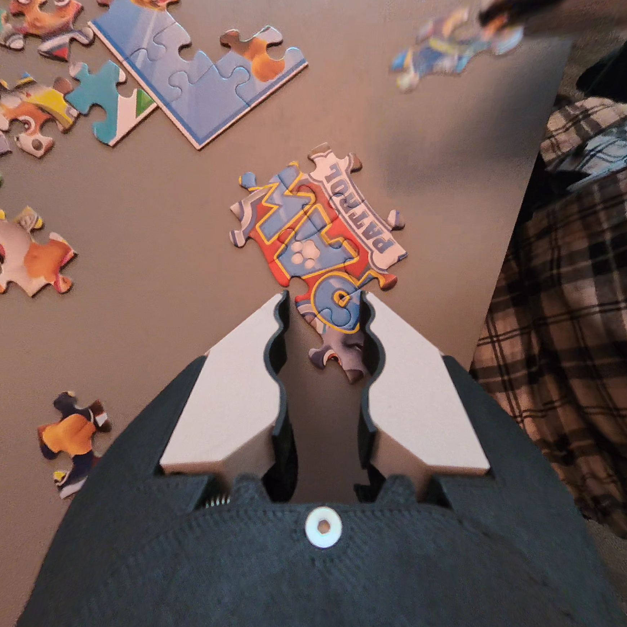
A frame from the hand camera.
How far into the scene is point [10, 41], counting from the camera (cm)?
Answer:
17.8 centimetres
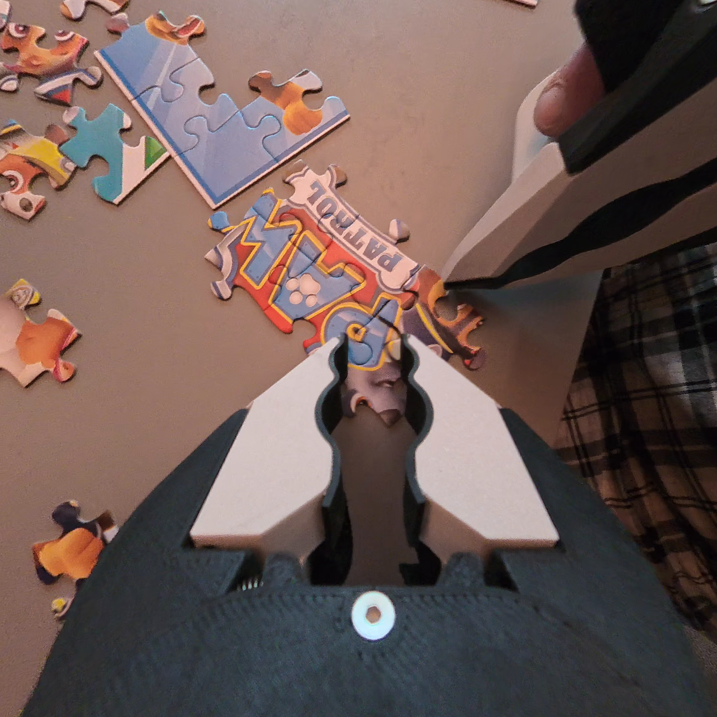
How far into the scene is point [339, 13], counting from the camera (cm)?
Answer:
18.3 centimetres
